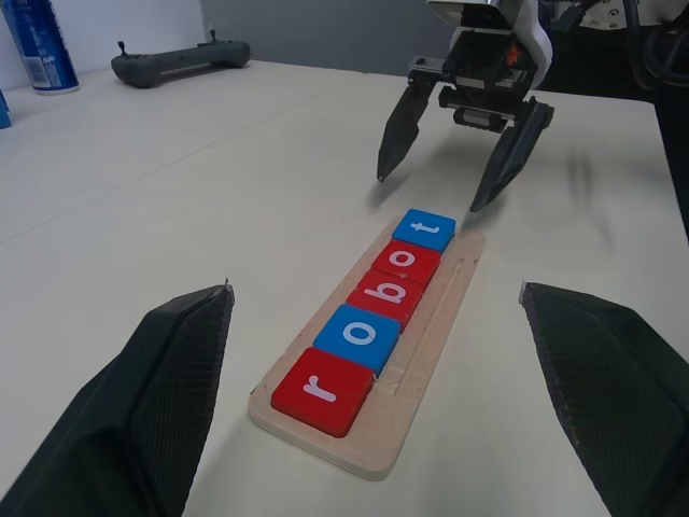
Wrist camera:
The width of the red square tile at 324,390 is 3.2 centimeters.
